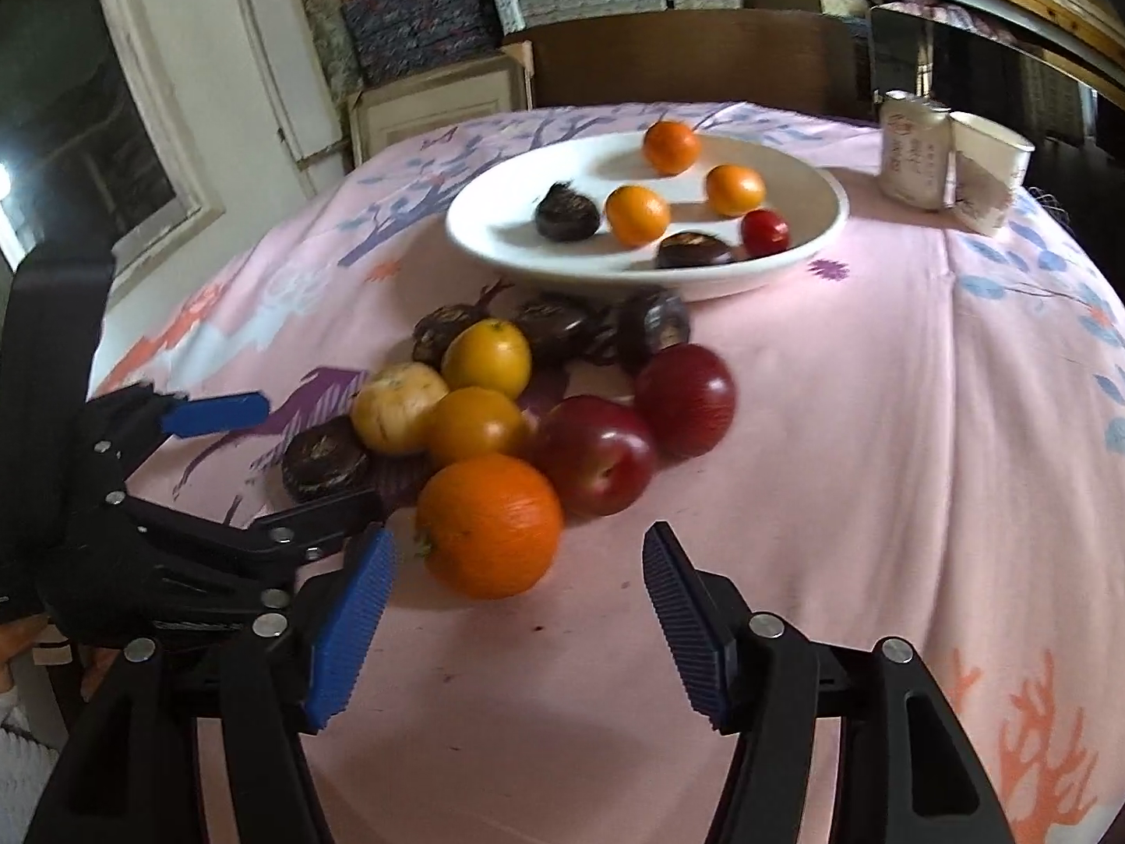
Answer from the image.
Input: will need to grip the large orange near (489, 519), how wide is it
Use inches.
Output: roughly 1.6 in
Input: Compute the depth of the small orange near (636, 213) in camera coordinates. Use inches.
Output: roughly 9.6 in
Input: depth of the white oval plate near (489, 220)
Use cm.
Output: roughly 31.6 cm
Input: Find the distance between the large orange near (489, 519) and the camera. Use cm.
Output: roughly 12.8 cm
